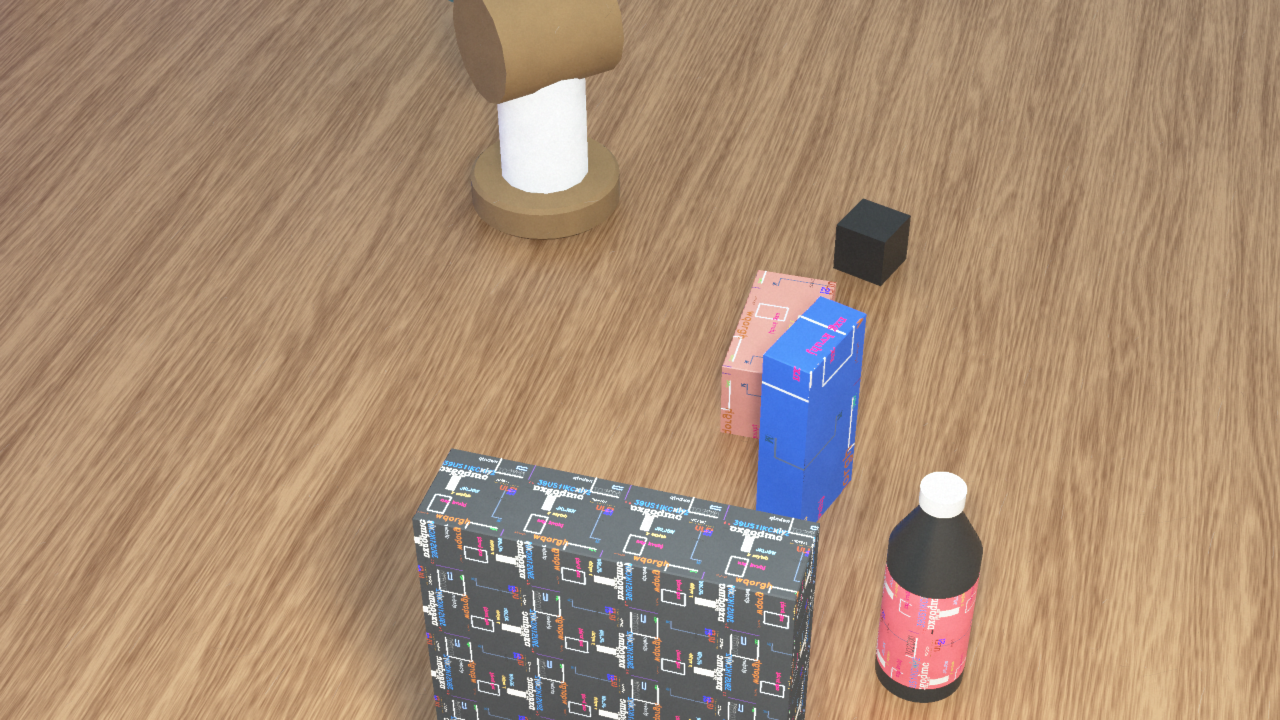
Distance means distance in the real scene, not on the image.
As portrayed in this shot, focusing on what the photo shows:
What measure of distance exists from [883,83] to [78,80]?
2.786ft

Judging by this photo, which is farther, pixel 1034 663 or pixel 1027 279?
pixel 1027 279

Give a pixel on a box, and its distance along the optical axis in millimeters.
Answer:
(810,411), 1314 millimeters

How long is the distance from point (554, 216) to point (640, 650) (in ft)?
2.45

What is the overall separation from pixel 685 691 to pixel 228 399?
0.66 m

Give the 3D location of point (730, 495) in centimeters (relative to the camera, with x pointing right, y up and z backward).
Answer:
(7.2, -10.7, -143.7)

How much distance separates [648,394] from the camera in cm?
153.1

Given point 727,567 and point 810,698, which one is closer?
point 727,567

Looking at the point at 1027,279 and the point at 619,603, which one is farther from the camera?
the point at 1027,279

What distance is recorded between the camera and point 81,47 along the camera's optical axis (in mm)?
1976

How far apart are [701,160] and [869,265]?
24.6cm

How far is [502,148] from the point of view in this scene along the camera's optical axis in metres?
1.69

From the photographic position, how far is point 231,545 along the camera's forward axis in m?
1.40

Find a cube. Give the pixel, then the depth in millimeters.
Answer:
[871,242], 1619 millimeters

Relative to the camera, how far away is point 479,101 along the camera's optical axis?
1885 mm

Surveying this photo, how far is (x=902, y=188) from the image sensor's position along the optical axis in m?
1.76

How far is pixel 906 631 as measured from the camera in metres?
1.24

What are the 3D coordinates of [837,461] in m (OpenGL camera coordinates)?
(0.152, -0.078, -1.403)

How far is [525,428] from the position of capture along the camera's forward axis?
150.0 cm
